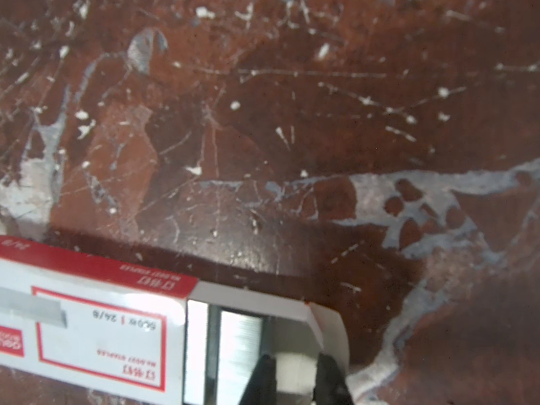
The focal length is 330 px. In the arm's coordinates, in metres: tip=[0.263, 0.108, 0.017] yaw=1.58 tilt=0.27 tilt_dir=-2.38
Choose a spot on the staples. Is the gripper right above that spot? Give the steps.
Staples: at (236, 358)
Where the gripper would land: (288, 370)
Gap right in the image ≈ -0.015 m
Gap up in the image ≈ 0.002 m
Image right, in the arm's axes = (cos(yaw), sin(yaw)) = (cos(1.58), sin(1.58)) = (-0.009, 1.000)
Image up, in the arm's axes = (-sin(yaw), cos(yaw)) = (-1.000, -0.009)
Move = gap right × image right + gap up × image up = -0.015 × (-0.009, 1.000) + 0.002 × (-1.000, -0.009) = (-0.002, -0.015) m
New position = tip + move = (0.263, 0.108) + (-0.002, -0.015) = (0.261, 0.093) m
Length of the move = √((-0.002)² + (-0.015)²) = 0.015 m
Lined up (within 0.02 m)? 0.015 < 0.02, so yes
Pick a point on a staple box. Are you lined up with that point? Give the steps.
Staple box: at (78, 318)
Where the gripper would land: (288, 370)
Gap right in the image ≈ -0.064 m
Gap up in the image ≈ 0.011 m
Image right, in the arm's axes = (cos(yaw), sin(yaw)) = (cos(1.58), sin(1.58)) = (-0.009, 1.000)
Image up, in the arm's axes = (-sin(yaw), cos(yaw)) = (-1.000, -0.009)
Move = gap right × image right + gap up × image up = -0.064 × (-0.009, 1.000) + 0.011 × (-1.000, -0.009) = (-0.010, -0.064) m
New position = tip + move = (0.263, 0.108) + (-0.010, -0.064) = (0.253, 0.044) m
Length of the move = √((-0.010)² + (-0.064)²) = 0.065 m
Lined up (within 0.02 m)? 0.065 ≥ 0.02, so no
